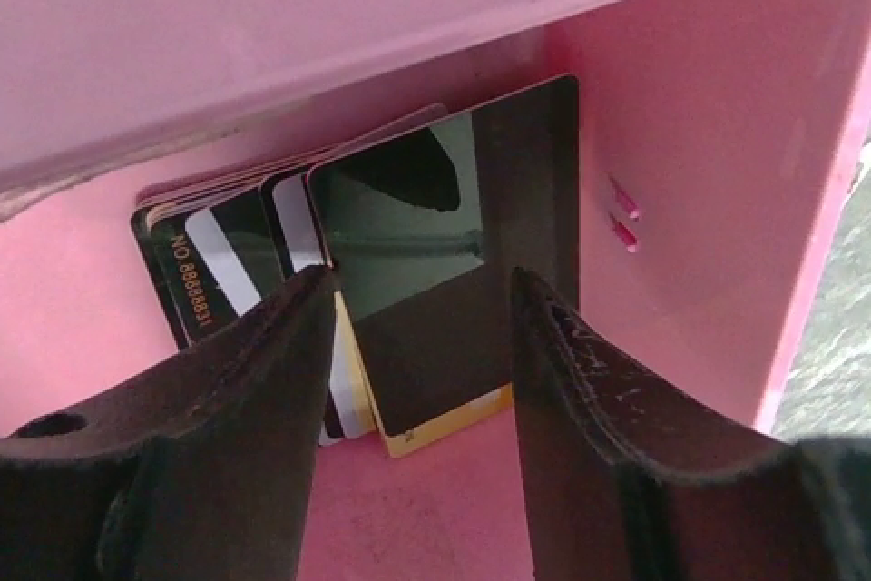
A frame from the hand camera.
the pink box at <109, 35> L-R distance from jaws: Left: 0.026 metres
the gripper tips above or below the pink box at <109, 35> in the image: Below
